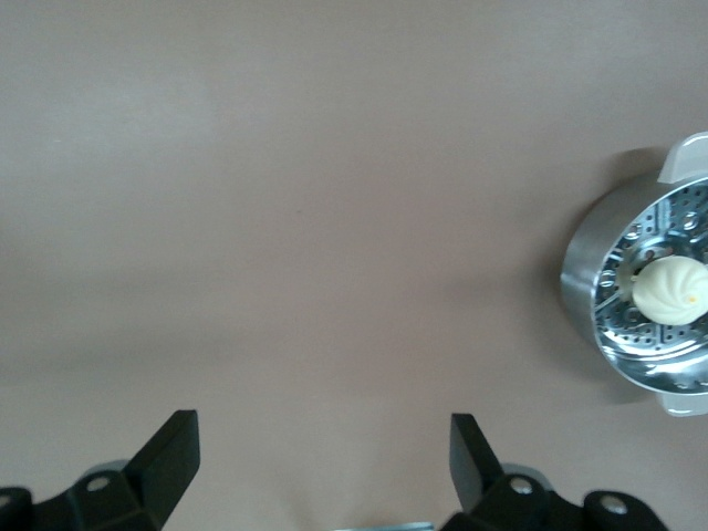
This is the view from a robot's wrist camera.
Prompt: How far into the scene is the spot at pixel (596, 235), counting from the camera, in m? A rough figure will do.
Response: 0.44 m

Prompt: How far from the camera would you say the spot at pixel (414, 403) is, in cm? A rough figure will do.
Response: 56 cm

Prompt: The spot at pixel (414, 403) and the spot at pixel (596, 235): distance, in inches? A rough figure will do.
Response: 12 in

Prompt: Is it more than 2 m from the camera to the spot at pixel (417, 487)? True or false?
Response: false

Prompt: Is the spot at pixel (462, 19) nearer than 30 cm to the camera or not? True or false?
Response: false

